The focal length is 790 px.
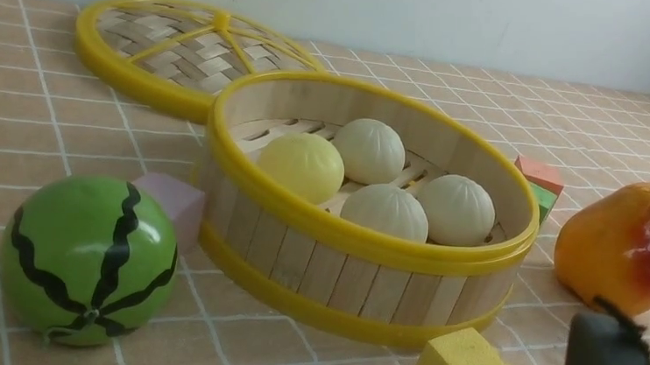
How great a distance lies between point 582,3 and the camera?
1012 millimetres

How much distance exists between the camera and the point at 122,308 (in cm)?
34.7

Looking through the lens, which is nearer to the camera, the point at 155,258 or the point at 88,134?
the point at 155,258

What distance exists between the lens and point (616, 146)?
0.917 m

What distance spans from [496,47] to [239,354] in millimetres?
700

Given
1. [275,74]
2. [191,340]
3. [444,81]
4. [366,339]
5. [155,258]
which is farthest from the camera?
[444,81]

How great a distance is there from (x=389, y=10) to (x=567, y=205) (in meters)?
0.323

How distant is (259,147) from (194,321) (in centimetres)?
16.5

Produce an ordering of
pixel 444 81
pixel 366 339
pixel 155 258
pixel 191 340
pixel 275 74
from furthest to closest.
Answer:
pixel 444 81, pixel 275 74, pixel 366 339, pixel 191 340, pixel 155 258

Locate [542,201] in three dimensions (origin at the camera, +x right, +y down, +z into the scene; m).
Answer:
(0.167, 0.015, 0.602)

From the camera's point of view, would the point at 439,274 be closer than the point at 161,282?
No

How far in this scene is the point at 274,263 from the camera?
434 mm

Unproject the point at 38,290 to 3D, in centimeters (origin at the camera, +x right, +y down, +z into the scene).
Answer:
(-12.0, 4.5, 33.6)

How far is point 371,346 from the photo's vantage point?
0.439 m

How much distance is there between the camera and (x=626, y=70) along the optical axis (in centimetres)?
111.6

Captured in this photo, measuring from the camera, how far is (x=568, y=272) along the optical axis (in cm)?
54.9

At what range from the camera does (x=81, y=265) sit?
1.101 feet

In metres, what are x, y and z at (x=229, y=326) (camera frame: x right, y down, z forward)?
(-0.050, 0.076, 0.417)

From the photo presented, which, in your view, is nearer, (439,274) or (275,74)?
(439,274)

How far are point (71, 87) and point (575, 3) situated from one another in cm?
67.5

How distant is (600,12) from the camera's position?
1.035 m

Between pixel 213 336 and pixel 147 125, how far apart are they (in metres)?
0.224

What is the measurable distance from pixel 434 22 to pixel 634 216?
47.0 cm
